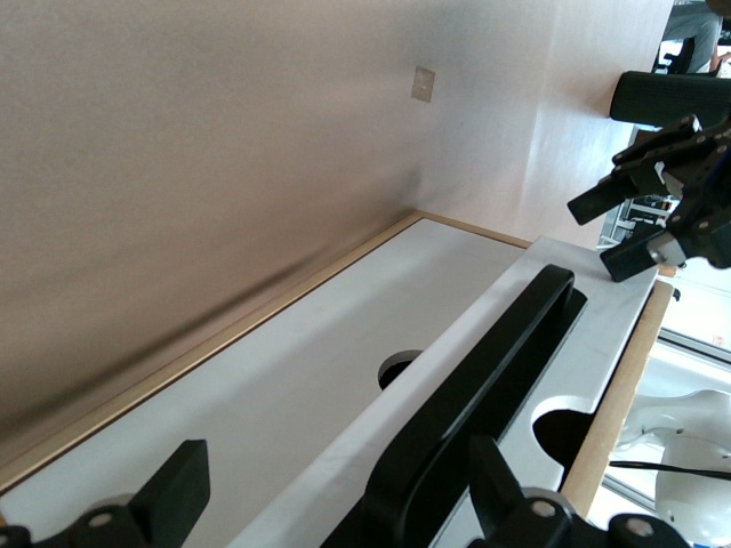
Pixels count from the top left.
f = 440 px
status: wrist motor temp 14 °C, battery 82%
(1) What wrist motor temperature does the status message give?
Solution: The wrist motor temperature is 14 °C.
(2) For this image, is the camera closer to point (315, 218) or not, when compared with point (39, 337)?
Solution: Nope.
(3) Depth ordering question: point (441, 472) in front of point (587, 74) relative to the camera?
Solution: Yep.
(4) Point (515, 275) or the handle @ (480, 378), which one's closer?
Solution: The handle @ (480, 378).
(5) Report the depth value at point (176, 57). [centimeters]
Solution: 19.5 cm.
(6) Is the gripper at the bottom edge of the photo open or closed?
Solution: The gripper is open.
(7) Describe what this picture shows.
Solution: A robot's wrist camera looks at a white panel with a long black handle and round cutouts, next to a plain wall, with another black robot gripper on the right.
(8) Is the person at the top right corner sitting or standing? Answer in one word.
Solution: Sitting
